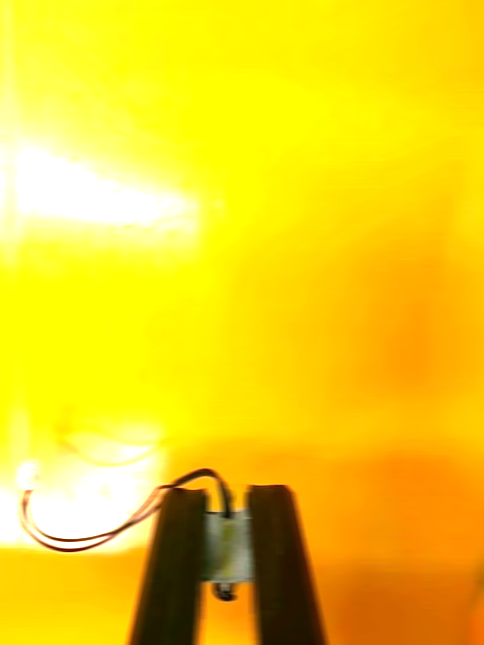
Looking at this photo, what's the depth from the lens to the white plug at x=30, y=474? 11.8cm
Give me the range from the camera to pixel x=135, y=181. 10.1cm
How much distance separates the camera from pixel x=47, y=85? 9.5cm
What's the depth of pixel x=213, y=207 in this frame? 10.2cm
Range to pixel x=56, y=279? 10.6cm
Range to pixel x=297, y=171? 10.1cm
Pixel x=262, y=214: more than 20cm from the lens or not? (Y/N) N
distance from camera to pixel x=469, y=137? 10.0cm
